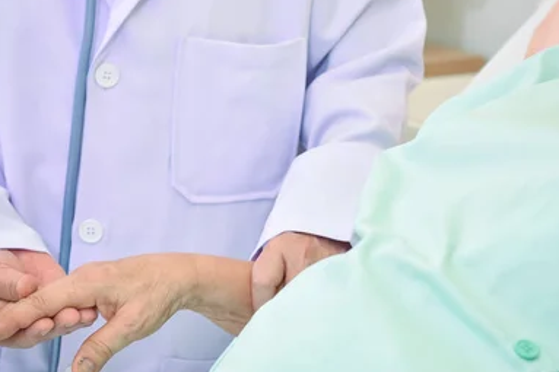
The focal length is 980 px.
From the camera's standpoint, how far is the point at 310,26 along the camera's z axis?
1276 mm

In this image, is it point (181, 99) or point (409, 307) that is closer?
point (409, 307)

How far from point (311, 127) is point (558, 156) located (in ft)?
1.23

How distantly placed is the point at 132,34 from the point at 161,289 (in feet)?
1.04

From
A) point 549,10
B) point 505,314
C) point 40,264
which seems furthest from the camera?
point 549,10

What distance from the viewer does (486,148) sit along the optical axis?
1050 mm

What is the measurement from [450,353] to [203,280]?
12.5 inches

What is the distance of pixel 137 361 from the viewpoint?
1263 millimetres

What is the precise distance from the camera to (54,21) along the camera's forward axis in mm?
1194

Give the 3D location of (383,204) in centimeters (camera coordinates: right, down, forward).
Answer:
(11, 2, 108)

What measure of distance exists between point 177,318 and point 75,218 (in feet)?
0.61

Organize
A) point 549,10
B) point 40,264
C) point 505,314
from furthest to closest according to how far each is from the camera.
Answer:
point 549,10 → point 40,264 → point 505,314

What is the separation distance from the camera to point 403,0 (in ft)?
4.24

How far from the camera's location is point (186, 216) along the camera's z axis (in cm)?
123

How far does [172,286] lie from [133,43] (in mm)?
305

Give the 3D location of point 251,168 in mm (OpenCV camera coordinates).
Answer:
(-35, -22, 1254)

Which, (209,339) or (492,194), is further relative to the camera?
(209,339)

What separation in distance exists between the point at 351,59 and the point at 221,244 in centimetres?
30

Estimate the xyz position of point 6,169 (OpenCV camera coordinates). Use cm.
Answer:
(-34, -2, 122)

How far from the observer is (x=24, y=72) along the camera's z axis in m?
1.20

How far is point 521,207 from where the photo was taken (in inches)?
38.5

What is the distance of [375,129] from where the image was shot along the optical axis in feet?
4.04

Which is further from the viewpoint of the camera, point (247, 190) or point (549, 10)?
point (549, 10)
